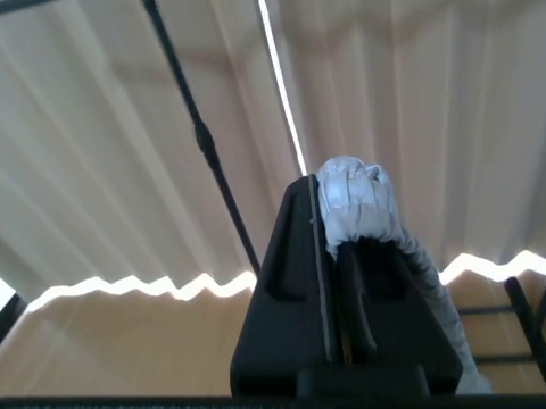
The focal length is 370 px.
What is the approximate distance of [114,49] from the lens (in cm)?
92.2

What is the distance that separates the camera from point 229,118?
103.7 centimetres

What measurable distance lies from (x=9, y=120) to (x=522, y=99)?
1.405 metres

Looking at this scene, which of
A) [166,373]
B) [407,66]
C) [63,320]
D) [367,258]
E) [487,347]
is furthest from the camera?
[63,320]

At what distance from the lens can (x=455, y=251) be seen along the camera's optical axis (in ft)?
4.188

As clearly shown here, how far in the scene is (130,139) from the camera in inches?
45.22

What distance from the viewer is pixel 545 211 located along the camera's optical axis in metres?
1.090

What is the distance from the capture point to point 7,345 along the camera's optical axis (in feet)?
5.435

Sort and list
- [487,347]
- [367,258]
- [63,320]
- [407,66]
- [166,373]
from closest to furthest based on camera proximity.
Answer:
[367,258]
[407,66]
[487,347]
[166,373]
[63,320]

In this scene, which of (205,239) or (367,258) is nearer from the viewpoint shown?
(367,258)

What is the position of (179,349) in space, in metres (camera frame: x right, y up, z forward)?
(-0.345, -0.535, 1.414)

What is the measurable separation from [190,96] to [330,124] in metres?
0.435

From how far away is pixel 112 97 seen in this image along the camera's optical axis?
3.404ft

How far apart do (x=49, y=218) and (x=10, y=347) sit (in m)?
0.646

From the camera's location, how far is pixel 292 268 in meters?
0.093

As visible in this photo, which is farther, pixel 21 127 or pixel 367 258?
pixel 21 127

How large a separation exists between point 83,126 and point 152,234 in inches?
18.07

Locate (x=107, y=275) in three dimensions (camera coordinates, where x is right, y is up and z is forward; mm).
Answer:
(-710, -305, 1665)

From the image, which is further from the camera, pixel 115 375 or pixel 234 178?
pixel 115 375

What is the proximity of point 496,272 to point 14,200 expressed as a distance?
68.22 inches

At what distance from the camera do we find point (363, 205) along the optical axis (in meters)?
0.097

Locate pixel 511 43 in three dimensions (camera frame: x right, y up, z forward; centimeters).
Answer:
(53.3, 36.1, 81.0)

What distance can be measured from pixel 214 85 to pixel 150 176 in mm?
427
